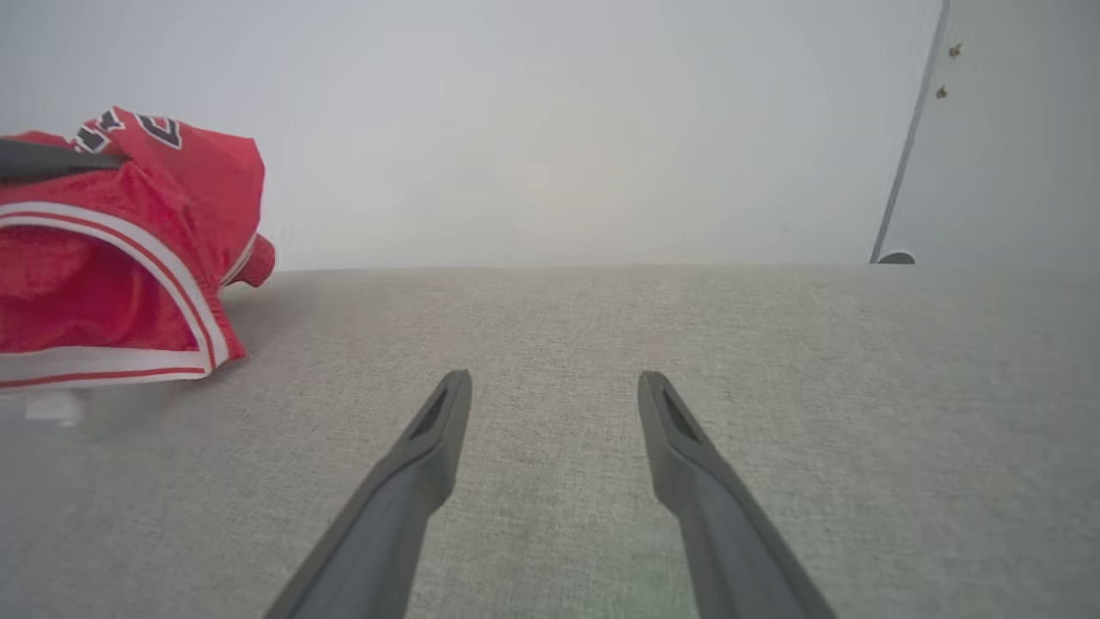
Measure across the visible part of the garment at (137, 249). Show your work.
True span ≈ 15.5 cm
Edge pixels: (137, 115), (137, 383)
Span in the image = 383 - 115 = 268 px
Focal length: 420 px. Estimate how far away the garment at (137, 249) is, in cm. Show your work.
Depth = focal length · true span / span in the image = 420 · 15.5 / 268 = 24.3 cm
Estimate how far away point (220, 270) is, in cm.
26.4
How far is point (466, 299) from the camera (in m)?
0.32
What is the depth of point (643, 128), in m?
0.46
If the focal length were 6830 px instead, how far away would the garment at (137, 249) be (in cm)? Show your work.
Depth = focal length · true span / span in the image = 6830 · 15.5 / 268 = 395.0 cm
